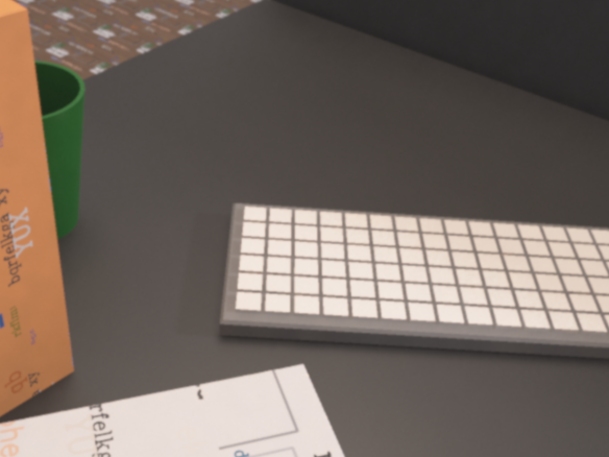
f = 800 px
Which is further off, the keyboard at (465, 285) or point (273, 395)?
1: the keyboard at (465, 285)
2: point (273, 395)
1
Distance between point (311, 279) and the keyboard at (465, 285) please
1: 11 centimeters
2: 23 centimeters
1
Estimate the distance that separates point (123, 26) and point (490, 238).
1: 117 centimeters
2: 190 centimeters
2
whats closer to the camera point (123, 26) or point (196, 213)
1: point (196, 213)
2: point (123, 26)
1
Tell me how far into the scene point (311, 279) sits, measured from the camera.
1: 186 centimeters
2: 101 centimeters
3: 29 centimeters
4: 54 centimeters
4
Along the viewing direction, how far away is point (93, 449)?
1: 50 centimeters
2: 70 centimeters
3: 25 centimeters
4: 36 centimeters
4
